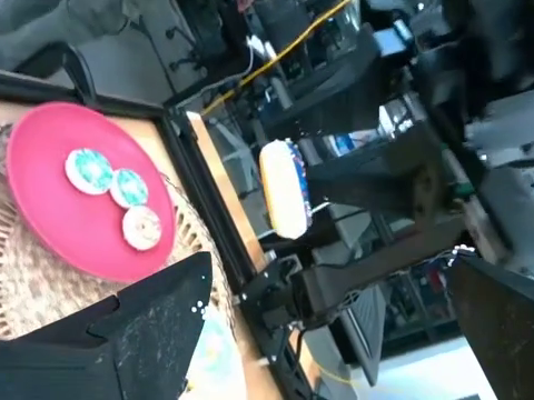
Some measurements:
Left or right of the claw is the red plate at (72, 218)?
left
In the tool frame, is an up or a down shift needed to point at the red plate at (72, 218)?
down
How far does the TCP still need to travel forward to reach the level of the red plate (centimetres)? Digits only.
21.9
